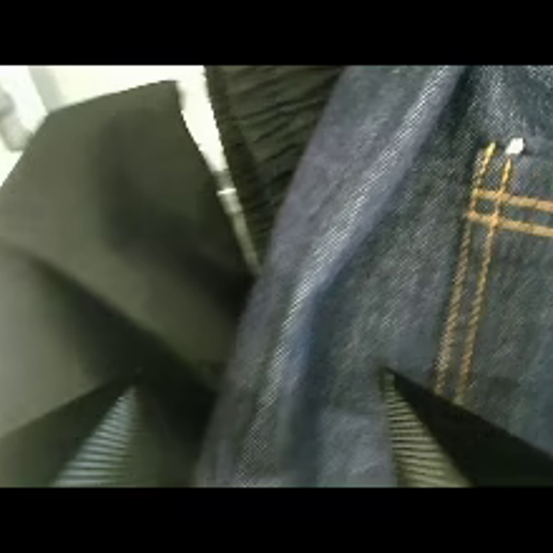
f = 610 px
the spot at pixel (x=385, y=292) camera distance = 162 mm
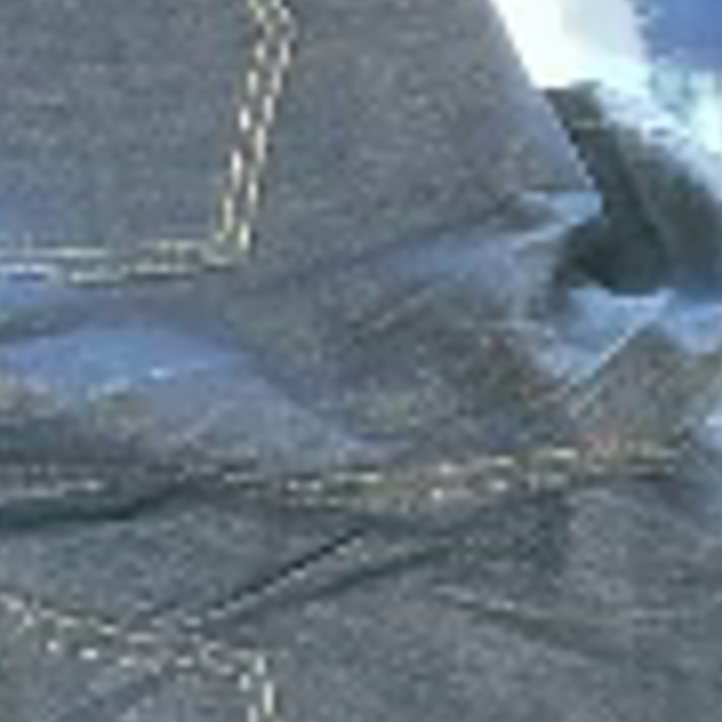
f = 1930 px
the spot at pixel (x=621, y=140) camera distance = 522 mm
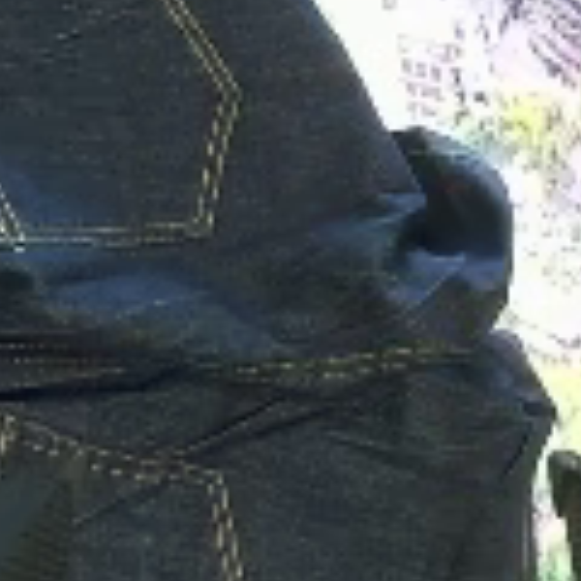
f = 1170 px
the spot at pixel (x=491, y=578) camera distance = 486 mm
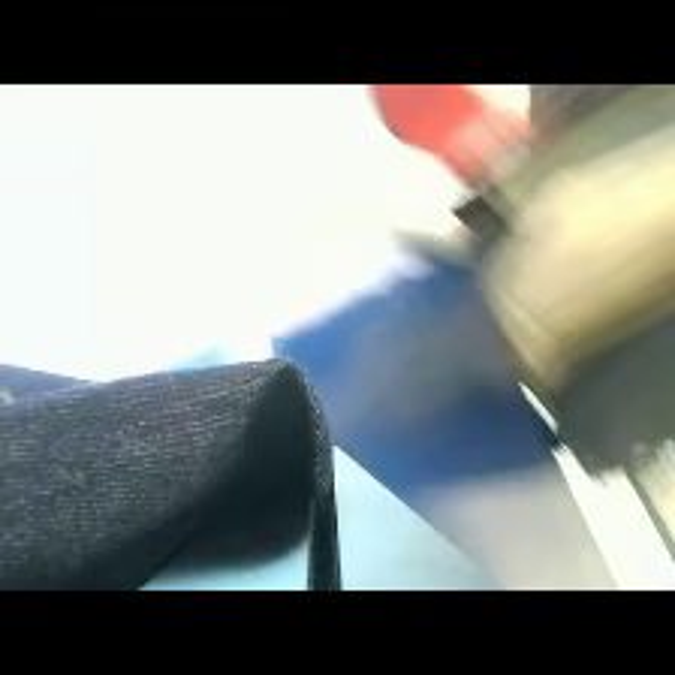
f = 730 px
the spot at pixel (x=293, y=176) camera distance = 989 mm
